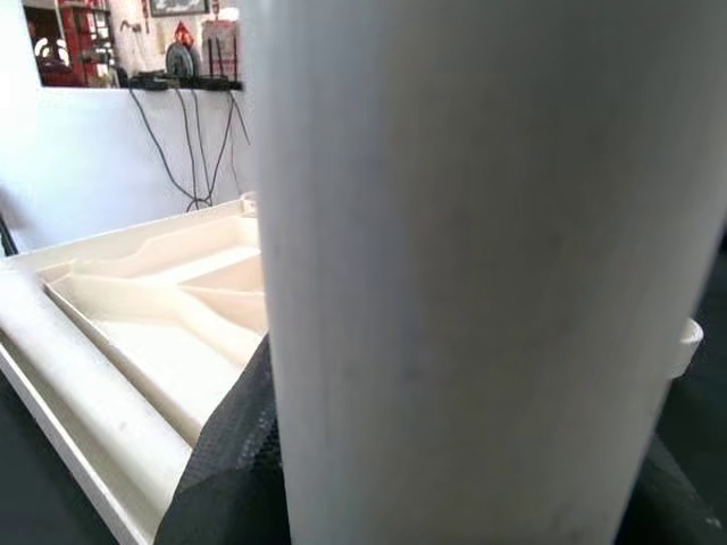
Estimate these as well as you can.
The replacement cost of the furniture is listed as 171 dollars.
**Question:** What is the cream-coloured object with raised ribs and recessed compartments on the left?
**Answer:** It appears to be the underside of a plastic table.

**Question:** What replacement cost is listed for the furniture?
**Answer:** 171 dollars

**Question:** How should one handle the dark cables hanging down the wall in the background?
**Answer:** Gently, without pulling or snagging them

**Question:** Tell me the distance between the camera and point (674, 140).
**Answer:** That's 4.3 cm.

**Question:** What depth does the camera see point (429, 223) at?
**Answer:** Around 4.5 cm.

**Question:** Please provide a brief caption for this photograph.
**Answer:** Close view of a pale cylinder in a room

**Question:** Calculate the distance from point (553, 178) to the leg at (477, 274).
**Answer:** 1.1 cm

